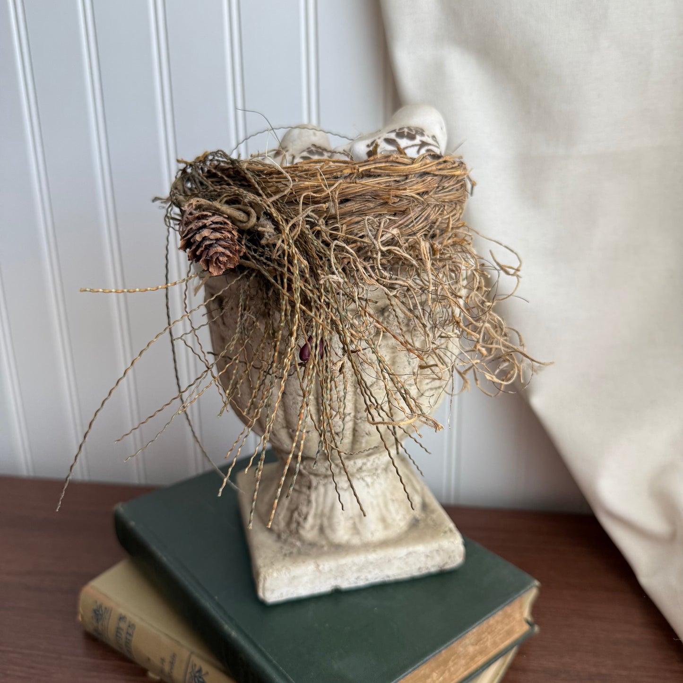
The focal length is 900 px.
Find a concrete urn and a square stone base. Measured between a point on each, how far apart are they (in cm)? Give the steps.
Concrete urn: pixel (322, 486), depth ~ 50.8 cm
Square stone base: pixel (346, 561), depth ~ 49.2 cm
Gap across the image ~ 4.1 cm
Depth gap = 50.8 - 49.2 = 1.6 cm
Total distance = sqrt(gap across the image**2 + depth gap**2) = sqrt(4.1**2 + 1.6**2) = 4.4 cm
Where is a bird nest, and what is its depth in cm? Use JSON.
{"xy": [343, 284], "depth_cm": 40.8}
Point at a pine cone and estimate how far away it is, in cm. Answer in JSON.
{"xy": [209, 238], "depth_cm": 40.1}
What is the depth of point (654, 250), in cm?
54.5
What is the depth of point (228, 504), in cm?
57.4
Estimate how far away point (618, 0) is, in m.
0.506
